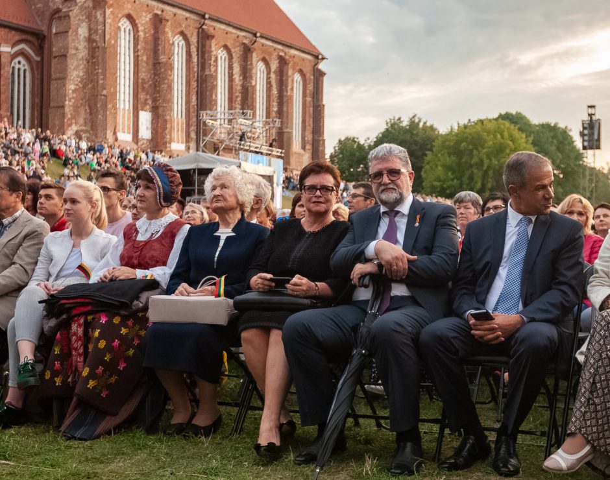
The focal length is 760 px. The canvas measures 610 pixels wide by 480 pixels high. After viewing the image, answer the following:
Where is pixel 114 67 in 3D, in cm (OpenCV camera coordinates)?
(-1077, -975, 4309)

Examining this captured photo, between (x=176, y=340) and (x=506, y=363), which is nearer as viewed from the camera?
(x=506, y=363)

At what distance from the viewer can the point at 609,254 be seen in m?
4.70

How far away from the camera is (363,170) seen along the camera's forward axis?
238 feet

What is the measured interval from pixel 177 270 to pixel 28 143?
27685 mm

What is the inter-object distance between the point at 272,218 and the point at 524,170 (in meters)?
6.19

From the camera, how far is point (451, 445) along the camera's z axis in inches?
198

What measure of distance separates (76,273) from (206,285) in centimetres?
146

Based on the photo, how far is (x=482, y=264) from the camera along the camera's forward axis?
195 inches

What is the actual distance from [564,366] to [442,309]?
0.83 m

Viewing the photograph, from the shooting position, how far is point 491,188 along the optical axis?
204 ft

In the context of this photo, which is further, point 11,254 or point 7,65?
point 7,65

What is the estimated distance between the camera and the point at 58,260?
6.45m

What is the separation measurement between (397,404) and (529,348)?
81 cm

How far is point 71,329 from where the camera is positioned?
19.1ft

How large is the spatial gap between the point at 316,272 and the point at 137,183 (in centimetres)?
200

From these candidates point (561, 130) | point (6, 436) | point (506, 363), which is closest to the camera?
point (506, 363)

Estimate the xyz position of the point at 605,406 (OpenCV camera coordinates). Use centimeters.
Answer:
(157, 87, 397)

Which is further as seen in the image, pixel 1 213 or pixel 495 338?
pixel 1 213

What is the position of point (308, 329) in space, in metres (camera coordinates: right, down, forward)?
(0.02, 0.55, 4.71)

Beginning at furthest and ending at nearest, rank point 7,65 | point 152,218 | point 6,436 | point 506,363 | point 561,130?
point 561,130 > point 7,65 > point 152,218 > point 6,436 > point 506,363

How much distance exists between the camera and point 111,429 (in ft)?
18.1

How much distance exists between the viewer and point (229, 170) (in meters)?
6.07
